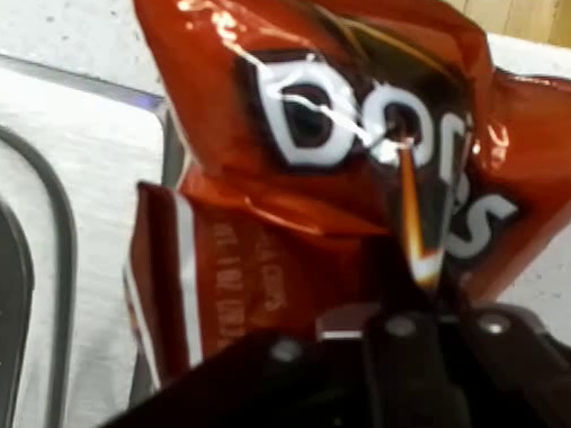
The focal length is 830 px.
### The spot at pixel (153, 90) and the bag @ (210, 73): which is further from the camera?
The spot at pixel (153, 90).

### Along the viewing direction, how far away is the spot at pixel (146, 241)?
~16.1 cm.

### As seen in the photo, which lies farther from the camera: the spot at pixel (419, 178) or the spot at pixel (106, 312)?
The spot at pixel (106, 312).

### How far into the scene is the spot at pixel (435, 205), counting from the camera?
~14.8 cm.

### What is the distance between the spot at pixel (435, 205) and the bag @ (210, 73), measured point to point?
~4.7 cm.

